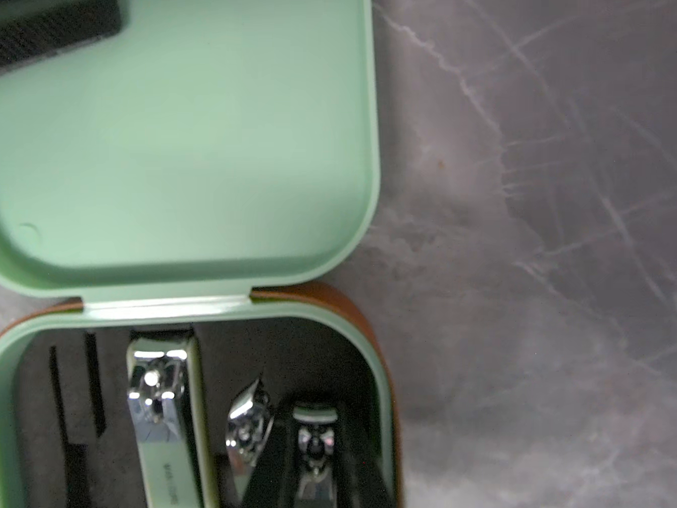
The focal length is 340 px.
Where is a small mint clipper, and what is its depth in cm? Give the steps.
Position in the image: (164, 396)
Edge pixels: (136, 442), (206, 432)
Apparent size = sqrt((206 - 136)^2 + (442 - 432)^2) = 71 px
True size: about 2.0 cm
Distance from the camera = focal length * true size / apparent size = 340 * 2.0 / 71 = 9.6 cm
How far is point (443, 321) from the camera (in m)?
0.101
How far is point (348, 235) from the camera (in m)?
0.092
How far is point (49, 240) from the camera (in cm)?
8.9
